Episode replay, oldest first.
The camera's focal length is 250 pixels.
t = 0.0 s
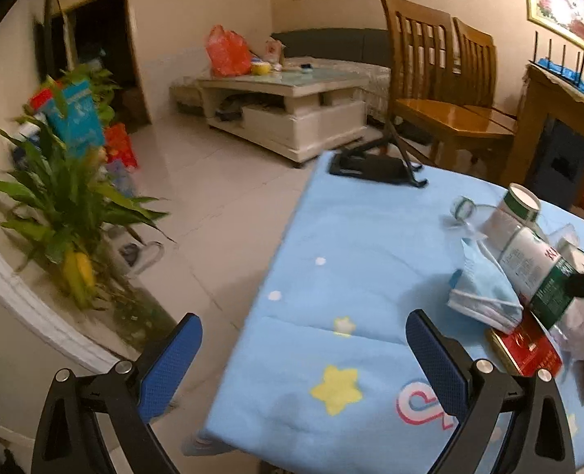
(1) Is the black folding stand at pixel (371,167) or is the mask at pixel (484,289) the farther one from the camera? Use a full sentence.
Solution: In this photo, of the black folding stand at pixel (371,167) and the mask at pixel (484,289), the more distant one is the black folding stand.
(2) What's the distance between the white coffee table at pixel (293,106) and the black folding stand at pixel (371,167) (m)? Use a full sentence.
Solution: The 3D distance between the white coffee table at pixel (293,106) and the black folding stand at pixel (371,167) comes to 0.952 m.
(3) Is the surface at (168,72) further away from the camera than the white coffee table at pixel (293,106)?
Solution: Yes.
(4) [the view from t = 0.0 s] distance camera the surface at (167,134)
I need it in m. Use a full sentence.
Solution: The distance from the camera to the surface at (167,134) is 2.054 m.
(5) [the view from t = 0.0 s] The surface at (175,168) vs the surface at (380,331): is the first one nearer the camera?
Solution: No.
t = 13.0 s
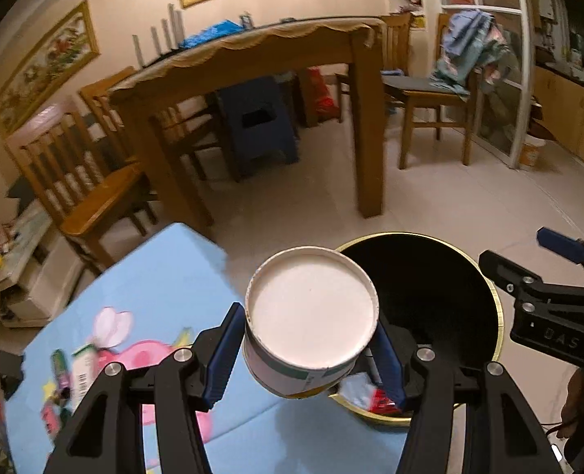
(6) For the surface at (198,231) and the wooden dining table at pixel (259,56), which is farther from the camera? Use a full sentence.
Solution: Measured from the camera, the farther of the surface at (198,231) and the wooden dining table at pixel (259,56) is the surface at (198,231).
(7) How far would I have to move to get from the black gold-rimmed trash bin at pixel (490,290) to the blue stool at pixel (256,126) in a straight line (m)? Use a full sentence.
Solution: The segment joining the black gold-rimmed trash bin at pixel (490,290) and the blue stool at pixel (256,126) has a length of 1.322 m.
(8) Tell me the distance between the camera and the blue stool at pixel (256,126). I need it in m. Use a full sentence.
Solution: The photo places the blue stool at pixel (256,126) at a depth of 1.277 m.
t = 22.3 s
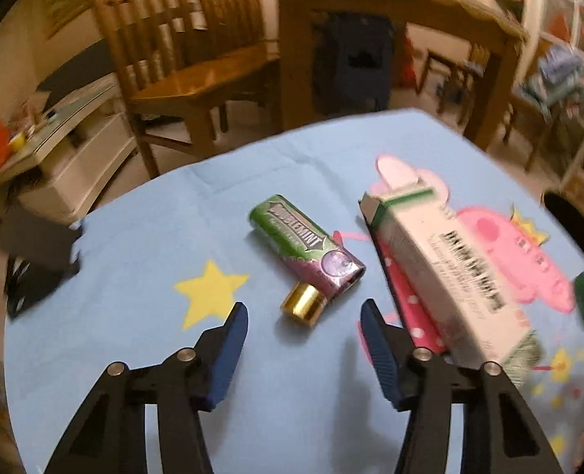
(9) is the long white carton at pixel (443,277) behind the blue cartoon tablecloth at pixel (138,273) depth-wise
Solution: No.
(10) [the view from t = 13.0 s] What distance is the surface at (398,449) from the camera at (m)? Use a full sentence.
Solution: By my estimate, the surface at (398,449) is 0.138 m from the camera.
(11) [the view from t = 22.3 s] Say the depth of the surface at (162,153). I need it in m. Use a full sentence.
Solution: From the lens, the surface at (162,153) is about 1.119 m away.
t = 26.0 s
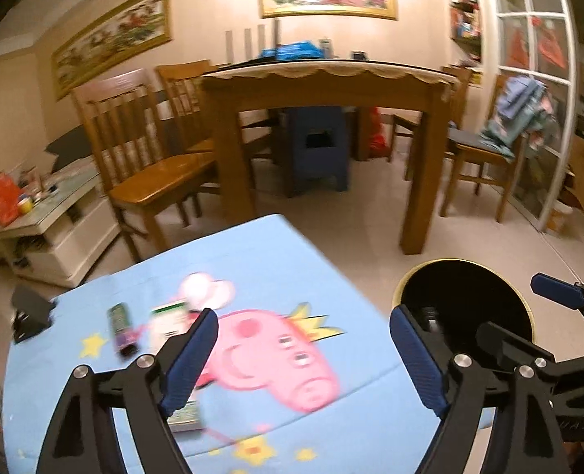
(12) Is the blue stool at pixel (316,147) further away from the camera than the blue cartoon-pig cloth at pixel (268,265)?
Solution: Yes.
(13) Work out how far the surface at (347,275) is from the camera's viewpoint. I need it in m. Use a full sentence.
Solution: The surface at (347,275) has a depth from the camera of 0.971 m.
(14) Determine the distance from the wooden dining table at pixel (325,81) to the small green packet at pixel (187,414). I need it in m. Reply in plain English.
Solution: Straight-line distance, the wooden dining table at pixel (325,81) to the small green packet at pixel (187,414): 0.812 m.
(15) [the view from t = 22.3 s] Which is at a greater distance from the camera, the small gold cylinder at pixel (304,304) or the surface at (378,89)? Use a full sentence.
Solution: Of the small gold cylinder at pixel (304,304) and the surface at (378,89), the camera is farther from the surface at (378,89).
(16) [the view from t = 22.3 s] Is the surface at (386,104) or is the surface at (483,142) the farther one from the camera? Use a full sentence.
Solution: Between the surface at (483,142) and the surface at (386,104), the one that lies farther from the camera is the surface at (386,104).
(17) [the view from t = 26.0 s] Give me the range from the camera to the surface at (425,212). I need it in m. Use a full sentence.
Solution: The range from the camera to the surface at (425,212) is 0.894 m.
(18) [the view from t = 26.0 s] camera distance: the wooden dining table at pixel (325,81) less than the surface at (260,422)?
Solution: No.
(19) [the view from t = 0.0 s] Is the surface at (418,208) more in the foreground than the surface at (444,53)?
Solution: Yes.
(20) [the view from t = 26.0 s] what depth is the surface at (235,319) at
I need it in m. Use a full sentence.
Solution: Seen from the camera, the surface at (235,319) lies at a depth of 0.278 m.
